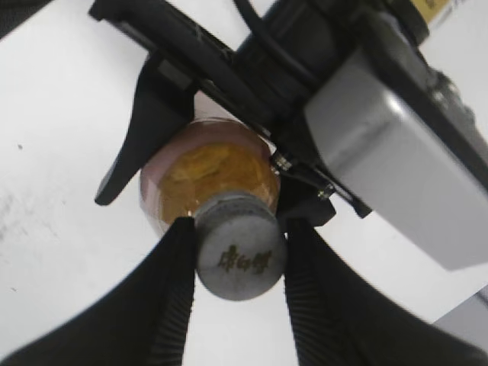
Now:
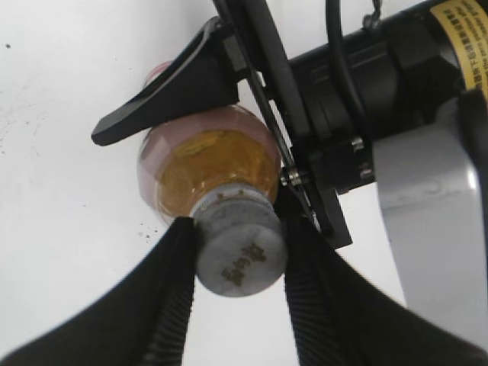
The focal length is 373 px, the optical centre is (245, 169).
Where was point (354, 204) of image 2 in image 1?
hidden
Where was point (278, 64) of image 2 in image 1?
[213, 66]
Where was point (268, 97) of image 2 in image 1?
[226, 98]
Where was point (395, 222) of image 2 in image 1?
[350, 176]
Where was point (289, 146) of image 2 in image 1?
[268, 134]
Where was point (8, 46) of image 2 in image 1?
[20, 146]
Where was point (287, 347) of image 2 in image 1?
hidden
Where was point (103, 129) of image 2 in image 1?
[101, 190]
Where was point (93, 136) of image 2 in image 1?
[96, 200]
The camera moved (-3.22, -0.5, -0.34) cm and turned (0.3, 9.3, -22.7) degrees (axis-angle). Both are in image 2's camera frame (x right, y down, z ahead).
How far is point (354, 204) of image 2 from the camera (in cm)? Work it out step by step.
In image 1: hidden, so can't triangulate
Depth ~ 40.8 cm
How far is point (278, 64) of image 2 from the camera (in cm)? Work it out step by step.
In image 1: (213, 66)
Lens distortion: small
Without the rotation = (213, 66) rotated by (-0.3, -9.3, 22.7) degrees = (196, 50)
Parallax in x = 196 - 278 = -82 px
Pixels from centre = 196 - 245 = -49 px
Depth = (focal length * move right - pixels from centre * move ahead) / parallax = (373 * (-3.22) - (-49) * (-0.34)) / (-82) = (-1201.06 - 16.66) / (-82) = -1217.72 / (-82) = 14.9 cm
